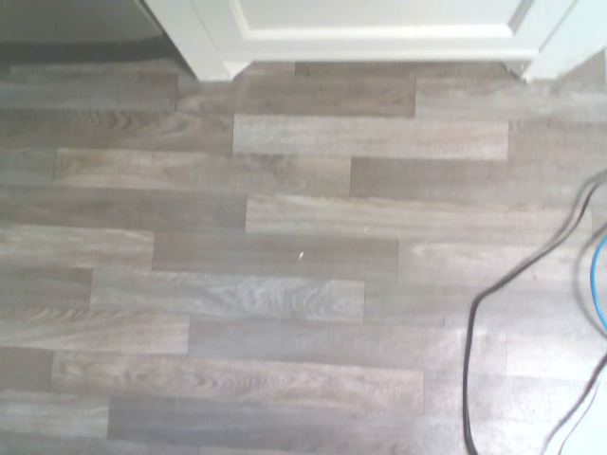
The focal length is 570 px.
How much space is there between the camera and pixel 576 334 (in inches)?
34.97

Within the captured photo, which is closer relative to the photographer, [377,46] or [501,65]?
[377,46]

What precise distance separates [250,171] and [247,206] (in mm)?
59

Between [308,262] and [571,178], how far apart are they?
43.3 centimetres

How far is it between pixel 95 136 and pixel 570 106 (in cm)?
77.6

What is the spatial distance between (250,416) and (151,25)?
605 mm

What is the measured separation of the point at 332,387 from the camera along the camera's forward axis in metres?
0.905

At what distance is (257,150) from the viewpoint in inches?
37.43

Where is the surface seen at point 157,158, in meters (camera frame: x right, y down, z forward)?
(-0.245, -0.108, 0.961)

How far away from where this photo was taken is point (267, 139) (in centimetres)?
95.1

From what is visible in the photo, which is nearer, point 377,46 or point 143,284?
point 377,46

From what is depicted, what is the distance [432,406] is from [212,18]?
0.651 meters

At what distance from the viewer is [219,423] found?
2.992 feet

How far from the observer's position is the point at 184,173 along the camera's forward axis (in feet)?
3.134

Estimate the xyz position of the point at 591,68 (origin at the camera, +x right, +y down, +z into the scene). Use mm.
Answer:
(456, -247, 925)

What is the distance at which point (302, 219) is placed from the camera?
0.934m

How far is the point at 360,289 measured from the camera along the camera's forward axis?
91.7 cm

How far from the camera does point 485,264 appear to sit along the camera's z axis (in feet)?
2.977

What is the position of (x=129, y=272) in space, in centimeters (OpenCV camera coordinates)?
(-28.7, 8.0, 94.5)

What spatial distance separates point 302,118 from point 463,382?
0.492m
